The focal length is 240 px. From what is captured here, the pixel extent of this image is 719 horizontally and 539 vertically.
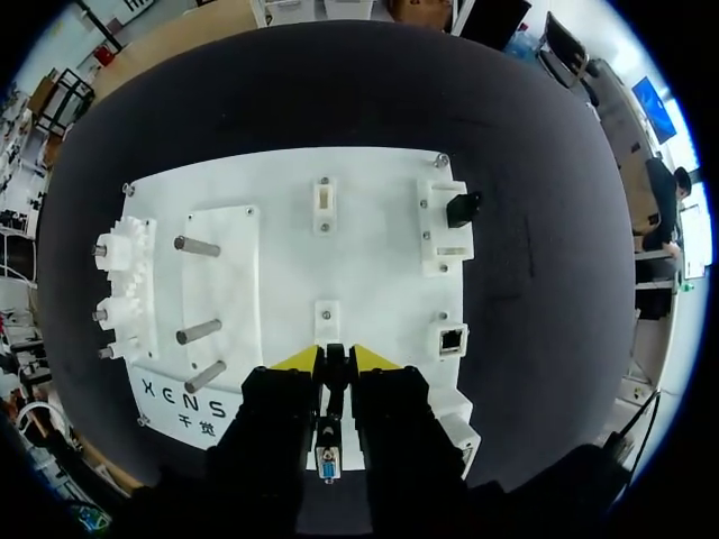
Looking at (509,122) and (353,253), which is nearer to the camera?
(353,253)

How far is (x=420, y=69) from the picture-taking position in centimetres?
17.5

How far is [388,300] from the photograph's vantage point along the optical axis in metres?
0.15

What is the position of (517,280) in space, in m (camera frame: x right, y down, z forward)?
(0.145, 0.015, 0.163)

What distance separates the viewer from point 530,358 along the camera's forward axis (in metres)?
0.16

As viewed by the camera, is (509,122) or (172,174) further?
(509,122)

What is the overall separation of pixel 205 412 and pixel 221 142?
22.7cm

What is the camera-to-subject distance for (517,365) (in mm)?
159

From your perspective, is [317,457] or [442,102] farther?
[442,102]

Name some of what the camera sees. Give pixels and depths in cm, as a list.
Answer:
- small white block (326, 317): 14.8 cm
- ethernet socket (452, 340): 13.4 cm

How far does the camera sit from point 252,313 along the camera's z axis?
0.14 m

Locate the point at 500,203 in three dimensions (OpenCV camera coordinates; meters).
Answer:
(0.131, -0.050, 0.167)

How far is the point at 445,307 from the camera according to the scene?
0.15 m

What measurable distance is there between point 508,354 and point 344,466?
168mm

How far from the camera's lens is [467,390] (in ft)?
0.51

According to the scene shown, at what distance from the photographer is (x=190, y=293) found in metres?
0.14

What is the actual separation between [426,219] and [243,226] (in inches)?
4.61

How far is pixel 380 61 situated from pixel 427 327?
250mm
